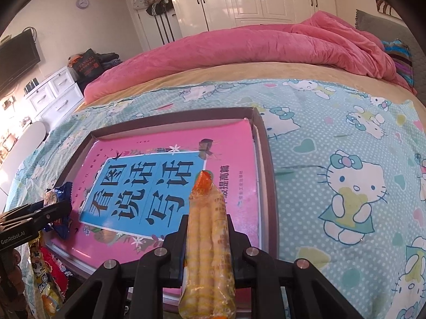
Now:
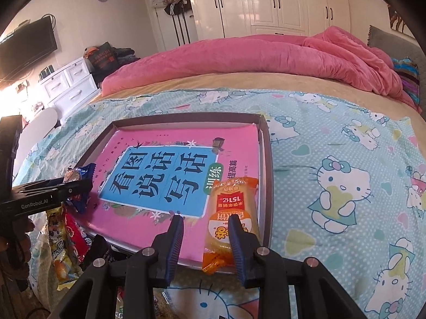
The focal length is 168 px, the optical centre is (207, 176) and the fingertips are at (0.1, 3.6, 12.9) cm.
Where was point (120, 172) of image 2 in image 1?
[99, 189]
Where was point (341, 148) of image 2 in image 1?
[349, 140]
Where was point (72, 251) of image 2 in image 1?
[55, 285]
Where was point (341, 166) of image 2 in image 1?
[351, 161]
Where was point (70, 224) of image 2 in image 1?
[47, 258]
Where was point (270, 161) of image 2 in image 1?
[270, 163]
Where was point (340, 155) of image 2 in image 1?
[349, 149]
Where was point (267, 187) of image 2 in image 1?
[268, 196]
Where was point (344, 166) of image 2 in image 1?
[355, 162]
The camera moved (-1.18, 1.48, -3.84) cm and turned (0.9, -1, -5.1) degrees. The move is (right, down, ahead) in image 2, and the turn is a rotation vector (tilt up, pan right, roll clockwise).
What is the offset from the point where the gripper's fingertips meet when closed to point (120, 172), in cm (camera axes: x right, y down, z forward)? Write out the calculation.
Match in image 1: (99, 189)
Lens distortion: too large to triangulate
Depth by eye ≈ 24.2 cm
Right of the camera ≈ -13.8 cm
Down from the camera ≈ -0.7 cm
Offset = (right, down, depth) - fingertips = (-13.8, -0.7, 24.2) - (0.1, 3.6, 12.9) = (-13.9, -4.3, 11.3) cm
Would the fingertips close on that exact spot? no
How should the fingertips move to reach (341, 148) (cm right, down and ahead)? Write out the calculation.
Match in image 1: (349, 140)
Lens distortion: too large to triangulate
Depth by eye ≈ 20.1 cm
Right of the camera ≈ 21.5 cm
Down from the camera ≈ -4.5 cm
Offset = (right, down, depth) - fingertips = (21.5, -4.5, 20.1) - (0.1, 3.6, 12.9) = (21.4, -8.1, 7.2) cm
Would the fingertips close on that exact spot? no
